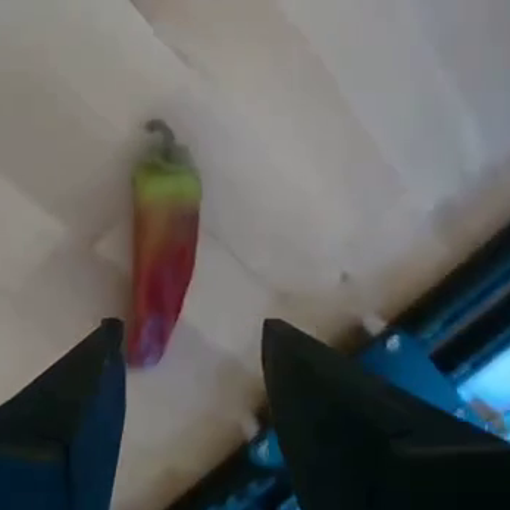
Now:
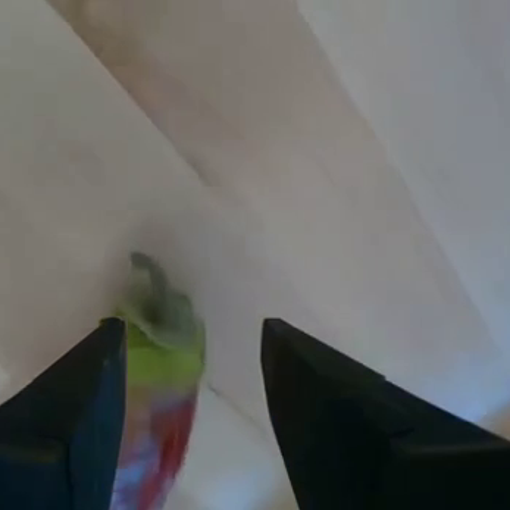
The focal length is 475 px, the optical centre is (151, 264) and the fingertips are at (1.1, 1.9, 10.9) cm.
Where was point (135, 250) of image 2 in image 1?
[148, 119]
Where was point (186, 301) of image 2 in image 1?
[188, 151]
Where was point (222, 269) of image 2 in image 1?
[209, 130]
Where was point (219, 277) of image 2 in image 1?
[208, 136]
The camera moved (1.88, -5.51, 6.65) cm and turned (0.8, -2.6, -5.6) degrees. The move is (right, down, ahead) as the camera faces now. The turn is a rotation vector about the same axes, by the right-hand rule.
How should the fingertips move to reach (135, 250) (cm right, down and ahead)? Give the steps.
In image 1: (148, 119)
Lens distortion: small
With the camera's turn undone = (148, 119) rotated by (-0.8, 2.6, 5.6) degrees = (183, 127)
Shift in y = 127 − 250 = -123 px
Pixels from centre = 127 − 264 = -137 px
Depth = (focal length × move down − pixels from centre × move ahead) ÷ shift = (475 × (-5.51) − (-137) × 6.65) ÷ (-123) = (-2617.25 − (-911.05)) ÷ (-123) = -1706.2 ÷ (-123) = 13.9 cm
Right of the camera = (x − centre x) × depth ÷ focal length = (135 − 151) × 13.9 ÷ 475 = -0.5 cm
Down from the camera = (y − centre y) × depth ÷ focal length = (250 − 264) × 13.9 ÷ 475 = -0.4 cm
From the fingertips = (right, down, depth) − fingertips = (-0.5, -0.4, 13.9) − (1.1, 1.9, 10.9) = (-1.6, -2.3, 3.0) cm
Would the fingertips close on that exact spot? no
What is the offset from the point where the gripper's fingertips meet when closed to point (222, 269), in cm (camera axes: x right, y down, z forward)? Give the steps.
In image 1: (209, 130)
Lens distortion: small
With the camera's turn undone = (209, 130) rotated by (-0.8, 2.6, 5.6) degrees = (243, 144)
Shift in y = 144 − 269 = -125 px
Pixels from centre = 144 − 264 = -120 px
Depth = (focal length × move down − pixels from centre × move ahead) ÷ shift = (475 × (-5.51) − (-120) × 6.65) ÷ (-125) = (-2617.25 − (-798)) ÷ (-125) = -1819.25 ÷ (-125) = 14.6 cm
Right of the camera = (x − centre x) × depth ÷ focal length = (222 − 151) × 14.6 ÷ 475 = 2.2 cm
Down from the camera = (y − centre y) × depth ÷ focal length = (269 − 264) × 14.6 ÷ 475 = 0.2 cm
From the fingertips = (right, down, depth) − fingertips = (2.2, 0.2, 14.6) − (1.1, 1.9, 10.9) = (1.1, -1.7, 3.7) cm
Would the fingertips close on that exact spot? no
